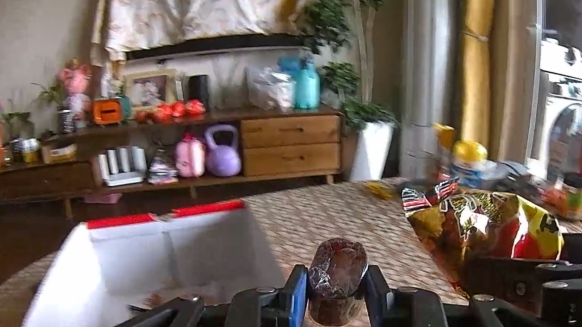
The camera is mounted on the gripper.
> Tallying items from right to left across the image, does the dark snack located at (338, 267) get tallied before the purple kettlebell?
yes
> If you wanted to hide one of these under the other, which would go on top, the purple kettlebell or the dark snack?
the purple kettlebell
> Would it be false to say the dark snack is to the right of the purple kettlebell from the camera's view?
no
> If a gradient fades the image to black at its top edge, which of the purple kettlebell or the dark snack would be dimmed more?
the purple kettlebell
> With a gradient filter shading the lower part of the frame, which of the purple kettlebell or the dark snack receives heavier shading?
the dark snack
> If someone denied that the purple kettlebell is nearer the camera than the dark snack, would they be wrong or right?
right
